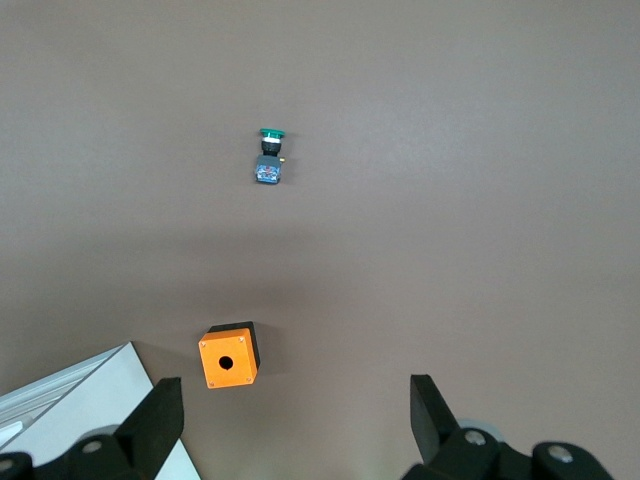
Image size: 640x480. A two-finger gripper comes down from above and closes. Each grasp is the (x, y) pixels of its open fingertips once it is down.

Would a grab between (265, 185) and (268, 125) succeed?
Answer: Yes

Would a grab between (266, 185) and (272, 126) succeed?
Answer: Yes

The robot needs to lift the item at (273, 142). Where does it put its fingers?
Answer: [[254, 154], [291, 158]]

